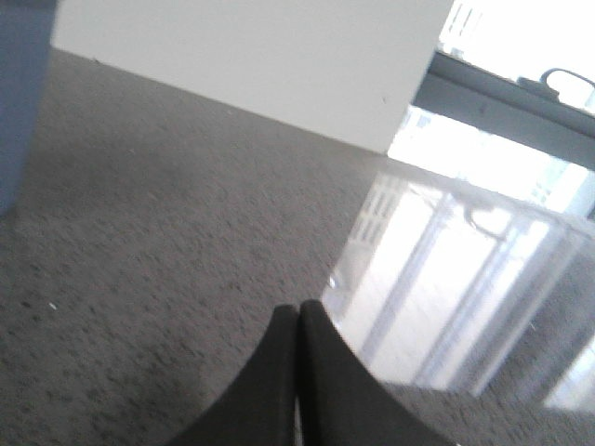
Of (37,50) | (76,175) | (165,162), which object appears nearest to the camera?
(37,50)

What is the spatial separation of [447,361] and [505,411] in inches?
1.46

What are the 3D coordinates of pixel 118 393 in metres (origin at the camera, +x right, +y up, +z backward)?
(-0.067, -0.066, -0.169)

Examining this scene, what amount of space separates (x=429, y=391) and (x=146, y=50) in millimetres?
445

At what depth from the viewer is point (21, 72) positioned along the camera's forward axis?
0.19 metres

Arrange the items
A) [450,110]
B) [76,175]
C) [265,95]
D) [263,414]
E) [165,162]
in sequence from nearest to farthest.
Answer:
[263,414], [76,175], [165,162], [265,95], [450,110]

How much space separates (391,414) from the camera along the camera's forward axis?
0.217 feet

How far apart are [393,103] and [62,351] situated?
1.682 ft

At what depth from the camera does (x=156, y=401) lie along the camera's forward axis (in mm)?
172

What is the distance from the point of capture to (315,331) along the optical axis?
0.311ft

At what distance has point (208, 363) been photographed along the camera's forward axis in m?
0.20

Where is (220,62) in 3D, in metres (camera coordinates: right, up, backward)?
(-0.092, 0.172, -0.523)

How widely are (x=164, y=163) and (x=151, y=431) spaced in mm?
227

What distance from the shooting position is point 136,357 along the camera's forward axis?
18.6 cm

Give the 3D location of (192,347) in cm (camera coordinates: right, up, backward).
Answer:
(-4.8, -5.9, -20.1)

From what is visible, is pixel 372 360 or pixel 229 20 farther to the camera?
pixel 229 20

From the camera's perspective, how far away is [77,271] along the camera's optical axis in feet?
0.70

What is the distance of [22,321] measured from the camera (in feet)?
0.59

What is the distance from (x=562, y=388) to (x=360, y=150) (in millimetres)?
378

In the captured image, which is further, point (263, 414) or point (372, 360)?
point (372, 360)

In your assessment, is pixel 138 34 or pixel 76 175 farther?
pixel 138 34

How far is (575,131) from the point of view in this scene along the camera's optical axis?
0.95m

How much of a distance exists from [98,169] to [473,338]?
0.27 m
